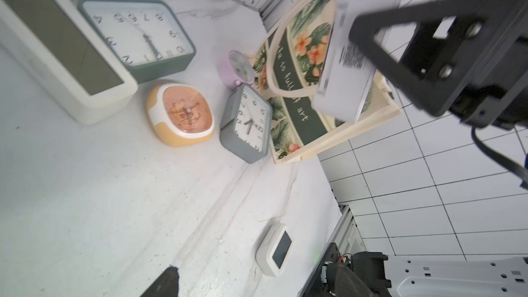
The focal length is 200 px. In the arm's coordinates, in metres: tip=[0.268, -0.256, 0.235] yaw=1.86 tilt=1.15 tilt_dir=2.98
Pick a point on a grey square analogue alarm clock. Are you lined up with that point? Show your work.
Grey square analogue alarm clock: at (247, 117)
Going straight down, the gripper lands at: (124, 277)
Offset right in the picture ~ 0.144 m
Offset up in the picture ~ 0.272 m
Picture right, in the arm's axes = (cos(yaw), sin(yaw)) = (cos(1.86), sin(1.86)) = (-0.285, 0.958)
Picture up, in the arm's axes = (-sin(yaw), cos(yaw)) = (-0.958, -0.285)
Move = offset right * picture right + offset up * picture up = 0.144 * (-0.285, 0.958) + 0.272 * (-0.958, -0.285) = (-0.302, 0.060) m
New position = tip + move = (0.268, -0.256) + (-0.302, 0.060) = (-0.034, -0.196) m
Length of the move = sqrt((-0.302)**2 + 0.060**2) = 0.308 m
Lined up (within 0.02 m)? 0.308 >= 0.02, so no
